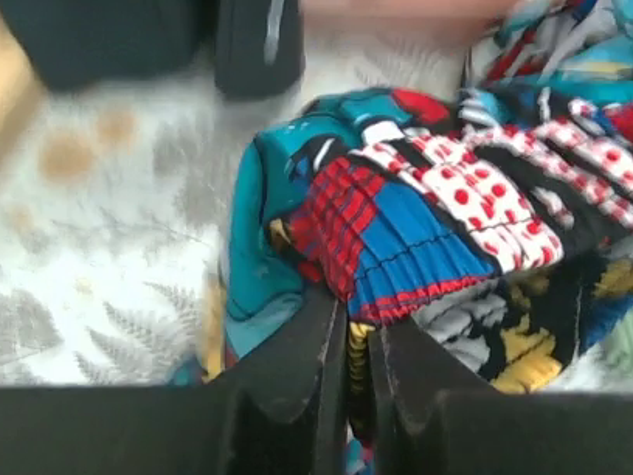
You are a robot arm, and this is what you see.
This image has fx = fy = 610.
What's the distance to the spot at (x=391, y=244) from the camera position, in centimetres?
Roughly 12.1 cm from the viewpoint.

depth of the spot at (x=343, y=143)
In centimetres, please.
Depth: 14.8 cm.

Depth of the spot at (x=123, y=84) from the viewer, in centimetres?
The spot at (x=123, y=84) sits about 45.0 cm away.

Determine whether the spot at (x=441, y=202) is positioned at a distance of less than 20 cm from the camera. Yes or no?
Yes

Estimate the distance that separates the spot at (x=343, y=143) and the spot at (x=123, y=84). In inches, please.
Around 13.7 in, point to point.

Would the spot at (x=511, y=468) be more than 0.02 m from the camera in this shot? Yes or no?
Yes

